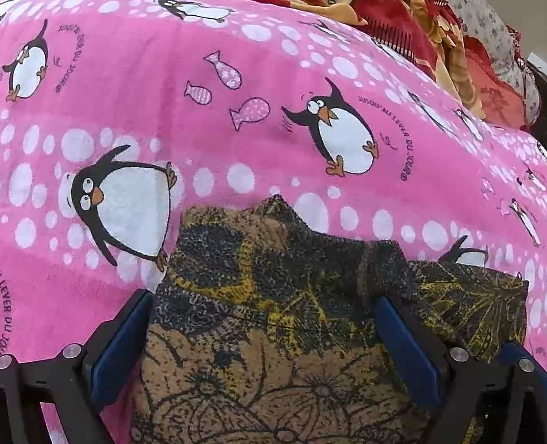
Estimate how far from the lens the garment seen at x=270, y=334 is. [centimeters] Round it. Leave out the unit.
9
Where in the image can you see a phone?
no phone in view
